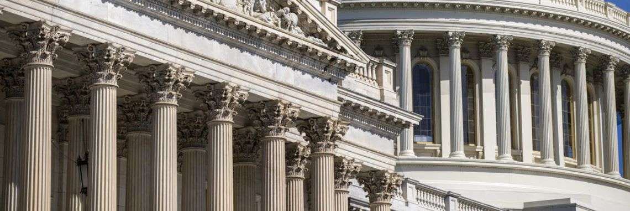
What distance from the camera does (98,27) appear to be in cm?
5619

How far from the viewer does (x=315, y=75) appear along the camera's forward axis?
66.9m

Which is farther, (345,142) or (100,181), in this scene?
(345,142)

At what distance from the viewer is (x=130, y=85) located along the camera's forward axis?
61.6 meters

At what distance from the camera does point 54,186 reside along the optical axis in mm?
62375

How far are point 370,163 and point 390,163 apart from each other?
5.79 ft

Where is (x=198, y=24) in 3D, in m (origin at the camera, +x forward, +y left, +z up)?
(60.72, 3.71, 2.58)

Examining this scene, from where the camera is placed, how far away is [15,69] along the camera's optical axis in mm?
57531

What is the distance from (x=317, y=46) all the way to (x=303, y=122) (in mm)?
2949

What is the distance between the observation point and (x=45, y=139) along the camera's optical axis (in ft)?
176

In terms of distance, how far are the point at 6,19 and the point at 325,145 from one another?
660 inches

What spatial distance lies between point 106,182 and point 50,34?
4.72m

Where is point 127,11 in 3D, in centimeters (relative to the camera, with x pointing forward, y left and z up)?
(5784, 566, 282)

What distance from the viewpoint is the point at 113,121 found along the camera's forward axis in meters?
56.2

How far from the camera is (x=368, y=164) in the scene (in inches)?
2862

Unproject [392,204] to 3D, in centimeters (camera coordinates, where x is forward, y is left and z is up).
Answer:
(7819, -317, -402)

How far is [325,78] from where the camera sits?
6756 centimetres

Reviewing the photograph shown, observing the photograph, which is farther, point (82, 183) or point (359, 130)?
point (359, 130)

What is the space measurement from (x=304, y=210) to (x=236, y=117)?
7922mm

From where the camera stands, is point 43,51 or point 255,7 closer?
point 43,51

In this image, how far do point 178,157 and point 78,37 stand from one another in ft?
37.8
